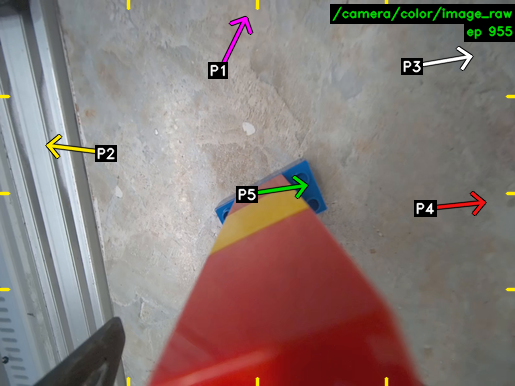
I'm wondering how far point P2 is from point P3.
Approximately 28.7cm.
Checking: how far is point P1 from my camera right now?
Approximately 14.0cm.
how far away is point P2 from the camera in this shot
Approximately 15.4cm.
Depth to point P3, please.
Approximately 14.3cm.
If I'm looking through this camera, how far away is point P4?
Approximately 15.7cm.
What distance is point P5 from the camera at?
Approximately 13.9cm.
